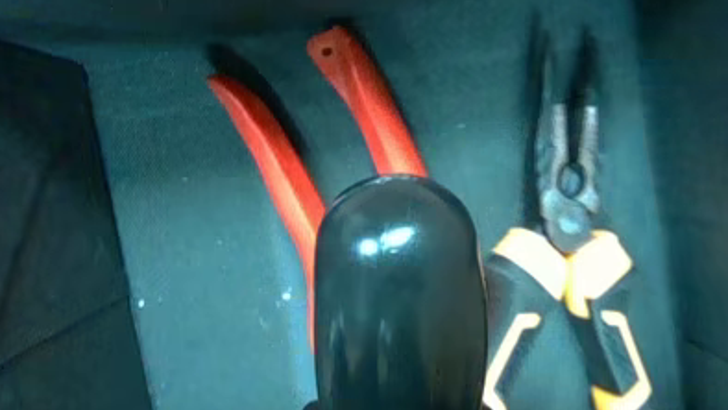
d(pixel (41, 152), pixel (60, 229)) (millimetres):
21
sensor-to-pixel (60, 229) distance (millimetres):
167
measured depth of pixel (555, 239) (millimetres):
168
